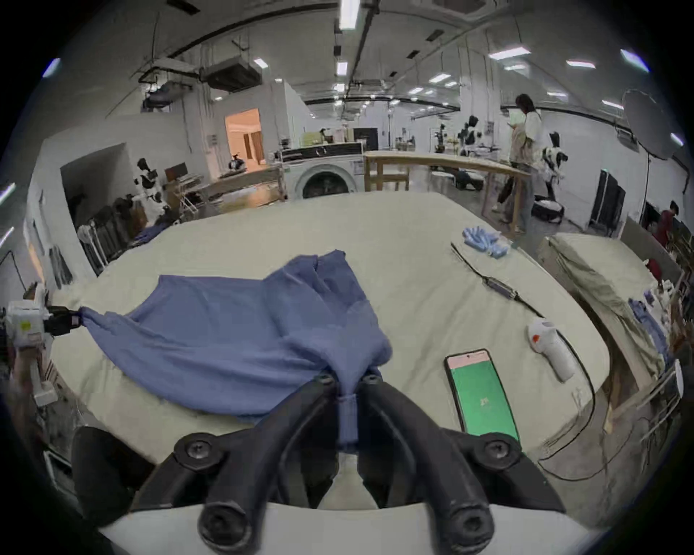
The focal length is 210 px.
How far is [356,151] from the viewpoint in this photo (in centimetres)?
127.4

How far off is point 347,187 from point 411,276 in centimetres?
122.5

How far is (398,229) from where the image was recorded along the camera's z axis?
0.632 m

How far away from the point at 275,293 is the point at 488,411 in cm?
38.8

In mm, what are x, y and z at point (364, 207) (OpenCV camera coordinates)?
(74, -298, 840)

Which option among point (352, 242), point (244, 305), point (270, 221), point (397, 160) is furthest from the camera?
point (397, 160)

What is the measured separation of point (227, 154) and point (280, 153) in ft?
18.371

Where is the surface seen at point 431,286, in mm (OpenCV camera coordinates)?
(173, 18, 401)

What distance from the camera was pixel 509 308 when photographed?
1.070 feet

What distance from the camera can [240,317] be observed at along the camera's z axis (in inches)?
13.14

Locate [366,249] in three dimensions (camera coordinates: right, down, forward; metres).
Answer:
(0.052, -0.075, 0.538)

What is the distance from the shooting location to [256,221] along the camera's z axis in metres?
0.820

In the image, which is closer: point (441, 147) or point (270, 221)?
point (270, 221)

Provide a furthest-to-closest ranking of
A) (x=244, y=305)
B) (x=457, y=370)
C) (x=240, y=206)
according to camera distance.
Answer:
(x=240, y=206)
(x=244, y=305)
(x=457, y=370)

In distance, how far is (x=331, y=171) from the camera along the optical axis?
1350 mm

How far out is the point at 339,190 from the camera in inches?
57.83

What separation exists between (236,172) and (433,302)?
1.839 metres

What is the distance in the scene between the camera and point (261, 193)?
6.488 feet

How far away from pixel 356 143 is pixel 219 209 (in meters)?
1.419

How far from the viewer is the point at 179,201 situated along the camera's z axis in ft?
11.028

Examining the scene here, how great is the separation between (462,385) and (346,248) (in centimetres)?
42.3

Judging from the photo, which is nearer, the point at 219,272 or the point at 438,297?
the point at 438,297

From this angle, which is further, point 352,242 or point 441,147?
point 441,147
